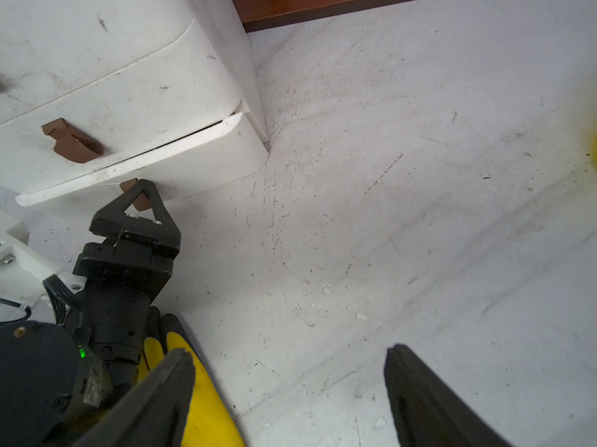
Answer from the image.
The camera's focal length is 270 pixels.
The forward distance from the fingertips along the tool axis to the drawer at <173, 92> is 154 mm.
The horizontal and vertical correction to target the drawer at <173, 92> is 87 mm to the left and 71 mm up.
